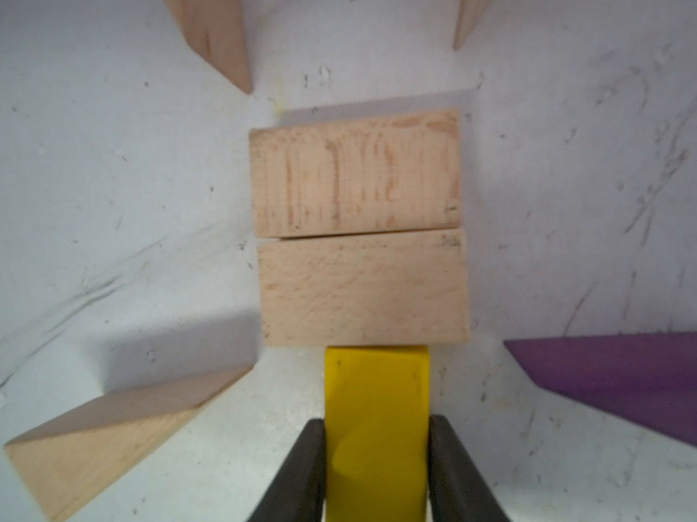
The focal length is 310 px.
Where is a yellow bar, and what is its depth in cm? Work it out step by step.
Position in the image: (374, 378)
Edge pixels: (327, 442), (427, 442)
Apparent size = 427 - 327 = 100 px
True size ≈ 2.8 cm
Depth = focal length * true size / apparent size = 310 * 2.8 / 100 = 8.7 cm
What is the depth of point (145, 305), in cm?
11.2
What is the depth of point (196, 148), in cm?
10.6
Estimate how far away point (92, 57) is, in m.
0.111
